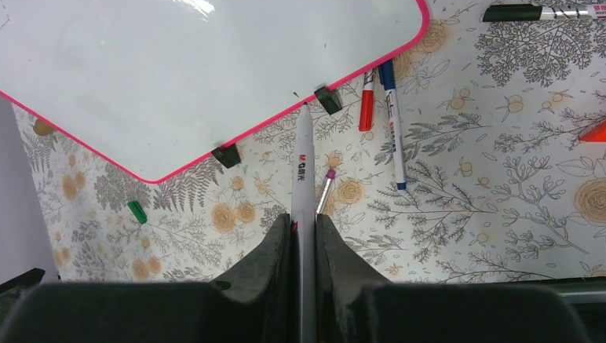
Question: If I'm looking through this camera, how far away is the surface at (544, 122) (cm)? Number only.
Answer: 28.6

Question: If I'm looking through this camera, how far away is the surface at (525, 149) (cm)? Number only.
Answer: 29.5

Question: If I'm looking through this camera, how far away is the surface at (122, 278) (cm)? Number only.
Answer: 58.6

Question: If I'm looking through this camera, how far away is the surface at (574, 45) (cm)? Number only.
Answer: 27.2

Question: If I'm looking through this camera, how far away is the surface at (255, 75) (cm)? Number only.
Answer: 33.9

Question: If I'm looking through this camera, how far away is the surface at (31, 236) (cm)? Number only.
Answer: 73.5

